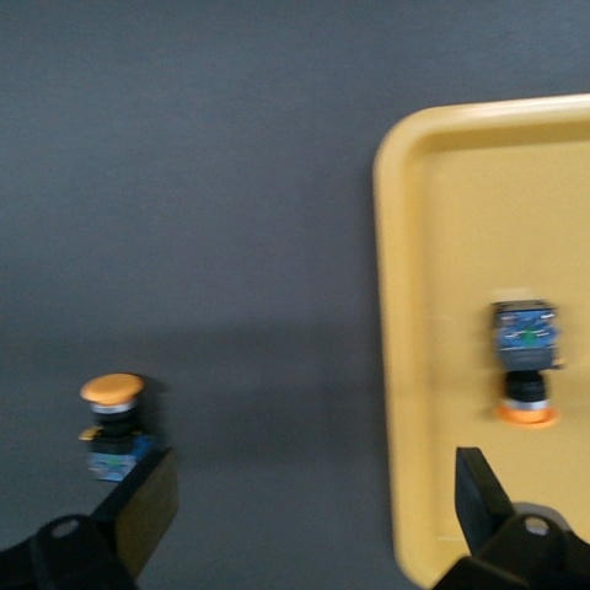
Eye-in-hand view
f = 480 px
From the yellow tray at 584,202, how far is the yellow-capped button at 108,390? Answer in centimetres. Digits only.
35.4
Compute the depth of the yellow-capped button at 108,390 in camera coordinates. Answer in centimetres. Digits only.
35.1
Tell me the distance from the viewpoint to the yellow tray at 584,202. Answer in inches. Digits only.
11.7
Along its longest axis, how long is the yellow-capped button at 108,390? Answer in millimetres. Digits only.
43
